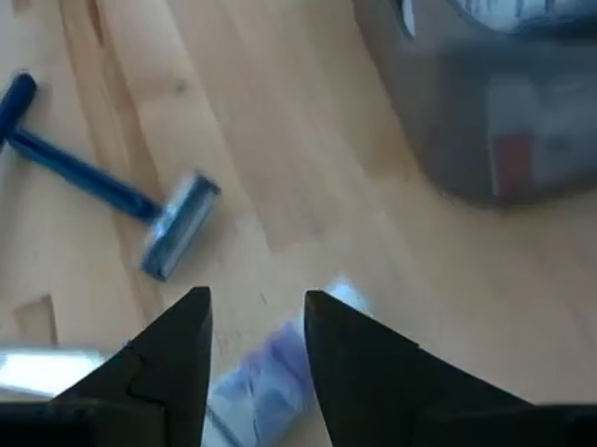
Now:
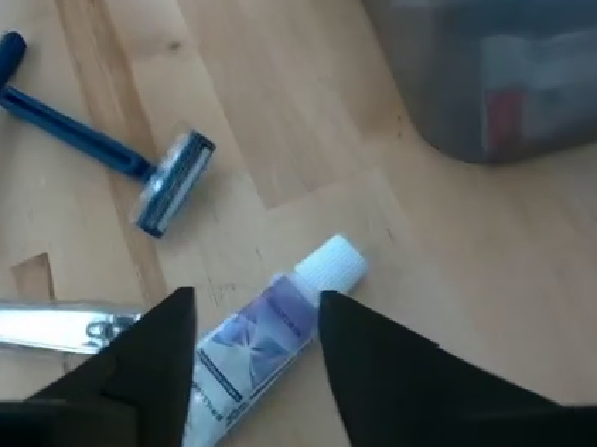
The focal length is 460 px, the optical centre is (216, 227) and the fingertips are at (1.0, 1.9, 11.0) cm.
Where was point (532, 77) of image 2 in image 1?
[540, 123]
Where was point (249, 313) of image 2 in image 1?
[253, 363]
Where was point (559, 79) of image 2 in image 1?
[565, 128]
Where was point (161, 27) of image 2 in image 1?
[168, 69]
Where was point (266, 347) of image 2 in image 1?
[270, 399]
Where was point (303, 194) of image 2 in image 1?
[309, 236]
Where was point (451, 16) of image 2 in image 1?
[458, 61]
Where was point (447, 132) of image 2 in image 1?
[456, 174]
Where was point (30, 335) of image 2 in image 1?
[30, 382]
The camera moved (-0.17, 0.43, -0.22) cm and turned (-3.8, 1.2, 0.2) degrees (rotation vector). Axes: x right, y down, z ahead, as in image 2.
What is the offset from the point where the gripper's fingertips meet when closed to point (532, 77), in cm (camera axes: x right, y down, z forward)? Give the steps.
Same point in image 1: (540, 123)
Lens distortion: small
Without the rotation = (540, 123) rotated by (3.8, -1.2, -0.2) degrees = (531, 91)
Disparity in y = 91 - 77 = 14 px
Pixels from centre = 91 - 227 = -136 px
Depth = (focal length × move down - pixels from centre × move ahead) / disparity = (460 × 0.43 - (-136) × (-0.22)) / 14 = (197.8 - 29.92) / 14 = 167.88 / 14 = 12.0 cm
Right of the camera ≈ 8.4 cm
Down from the camera ≈ -4.0 cm
Offset = (right, down, depth) - fingertips = (8.4, -4.0, 12.0) - (1.0, 1.9, 11.0) = (7.4, -5.9, 1.0) cm
Would the fingertips close on that exact spot? no
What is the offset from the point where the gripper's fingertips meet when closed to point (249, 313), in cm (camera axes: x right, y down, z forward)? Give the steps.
Same point in image 1: (253, 363)
Lens distortion: small
Without the rotation = (253, 363) rotated by (3.8, -1.2, -0.2) degrees = (243, 330)
Disparity in y = 330 - 313 = 17 px
Pixels from centre = 330 - 227 = 103 px
Depth = (focal length × move down - pixels from centre × move ahead) / disparity = (460 × 0.43 - 103 × (-0.22)) / 17 = (197.8 - (-22.66)) / 17 = 220.46 / 17 = 13.0 cm
Right of the camera = (x - centre x) × depth / focal length = (249 - 216) × 13.0 / 460 = 0.9 cm
Down from the camera = (y - centre y) × depth / focal length = (313 - 227) × 13.0 / 460 = 2.4 cm
Offset = (right, down, depth) - fingertips = (0.9, 2.4, 13.0) - (1.0, 1.9, 11.0) = (-0.1, 0.5, 2.0) cm
Would the fingertips close on that exact spot? no
